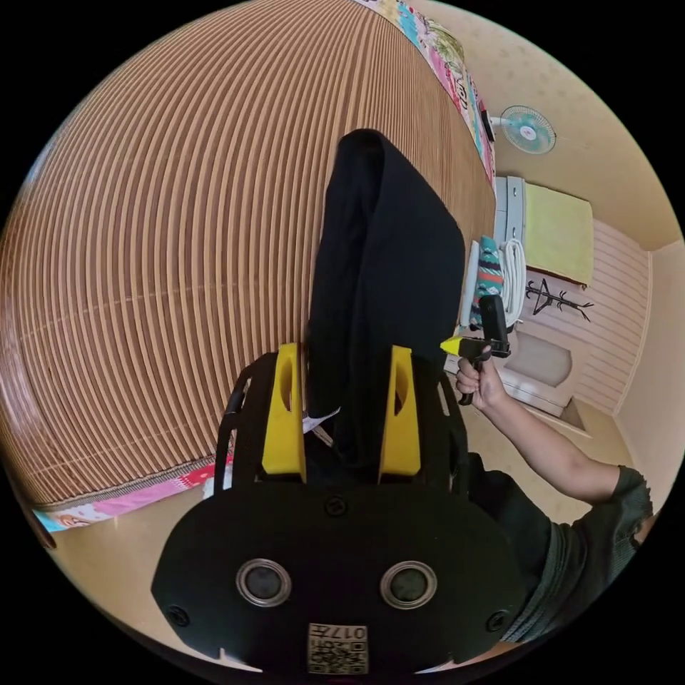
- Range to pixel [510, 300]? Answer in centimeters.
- Roughly 57.4 cm.
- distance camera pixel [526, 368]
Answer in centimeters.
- 195.9 cm, roughly.
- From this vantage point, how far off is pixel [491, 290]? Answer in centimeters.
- Its depth is about 59.6 cm.
